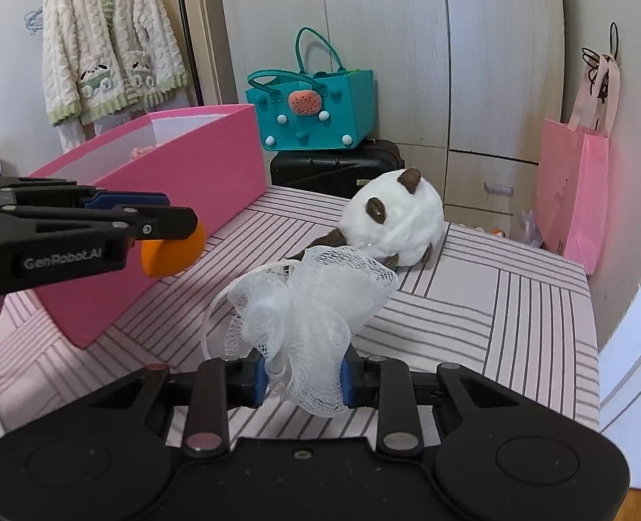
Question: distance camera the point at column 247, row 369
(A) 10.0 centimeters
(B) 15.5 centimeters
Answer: (A) 10.0 centimeters

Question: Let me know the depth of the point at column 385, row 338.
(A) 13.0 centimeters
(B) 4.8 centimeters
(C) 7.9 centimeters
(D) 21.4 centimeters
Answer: (D) 21.4 centimeters

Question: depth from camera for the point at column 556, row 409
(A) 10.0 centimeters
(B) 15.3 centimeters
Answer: (B) 15.3 centimeters

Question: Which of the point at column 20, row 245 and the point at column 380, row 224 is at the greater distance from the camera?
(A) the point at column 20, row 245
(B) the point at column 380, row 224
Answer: (B) the point at column 380, row 224

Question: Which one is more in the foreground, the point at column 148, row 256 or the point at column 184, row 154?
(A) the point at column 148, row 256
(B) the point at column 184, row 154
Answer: (A) the point at column 148, row 256

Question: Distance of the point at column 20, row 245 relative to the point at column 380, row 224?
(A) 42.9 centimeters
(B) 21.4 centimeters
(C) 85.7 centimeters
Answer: (B) 21.4 centimeters

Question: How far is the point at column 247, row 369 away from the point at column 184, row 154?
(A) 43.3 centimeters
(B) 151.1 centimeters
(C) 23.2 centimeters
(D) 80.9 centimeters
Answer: (C) 23.2 centimeters

